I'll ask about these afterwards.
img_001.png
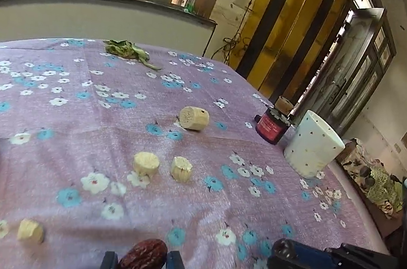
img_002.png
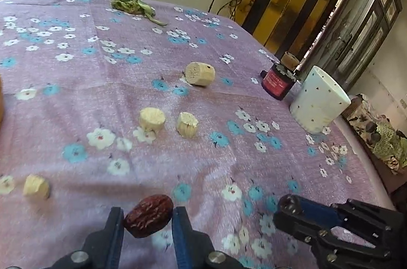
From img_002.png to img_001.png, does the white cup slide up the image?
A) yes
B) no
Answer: B
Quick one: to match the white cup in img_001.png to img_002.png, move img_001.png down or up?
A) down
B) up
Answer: B
